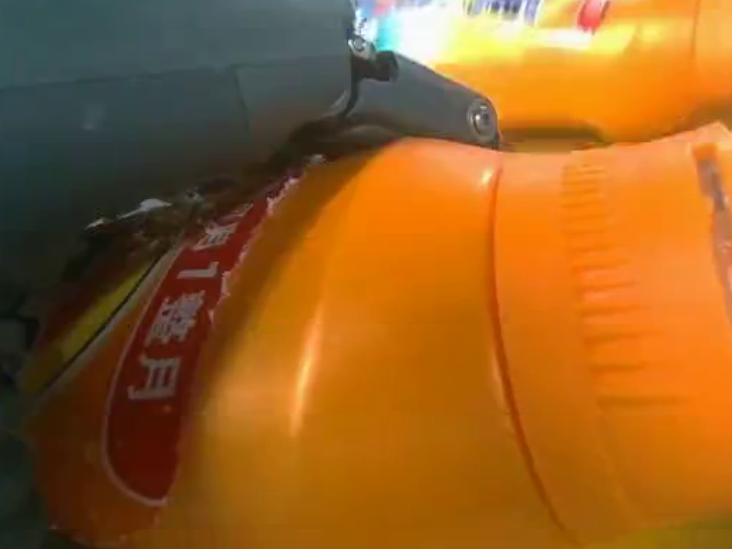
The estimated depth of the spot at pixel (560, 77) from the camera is 22.0cm.
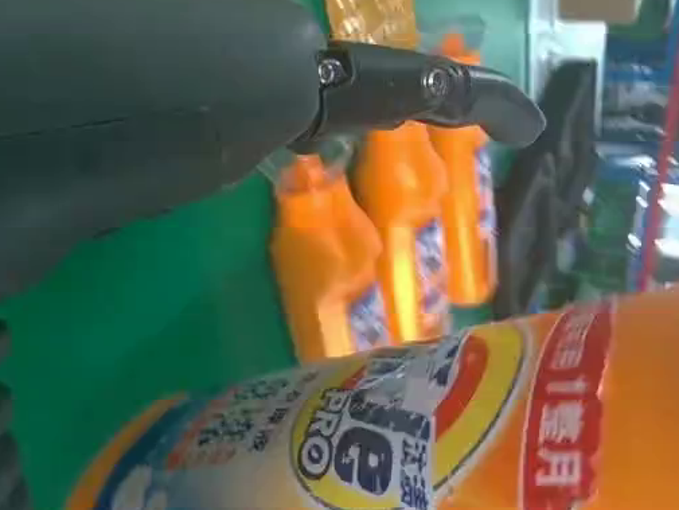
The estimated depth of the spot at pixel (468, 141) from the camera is 49.3cm.
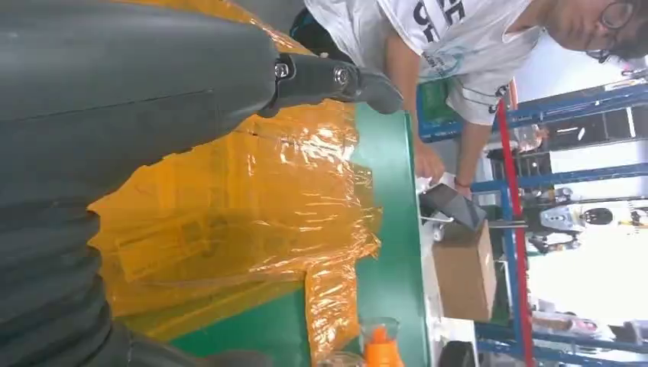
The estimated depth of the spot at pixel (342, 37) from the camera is 79.9cm.
